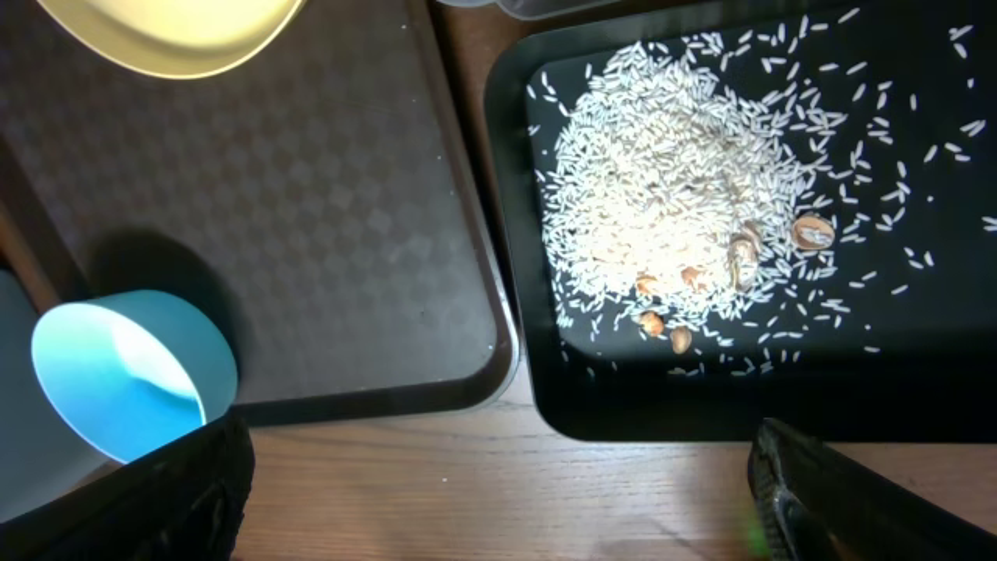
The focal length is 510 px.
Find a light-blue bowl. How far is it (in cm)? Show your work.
Location: (133, 359)
Opposite edges: (54, 404), (214, 324)
Span in pixels = √((214 − 54)² + (404 − 324)²) = 179 px
Physical span ≈ 11.7 cm
Distance = focal length × physical span ÷ span in pixels = 510 × 11.7 ÷ 179 = 33.3 cm
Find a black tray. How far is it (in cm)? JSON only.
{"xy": [908, 395], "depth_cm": 23.6}
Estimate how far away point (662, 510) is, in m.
0.308
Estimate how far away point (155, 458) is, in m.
0.074
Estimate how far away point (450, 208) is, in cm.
26.0
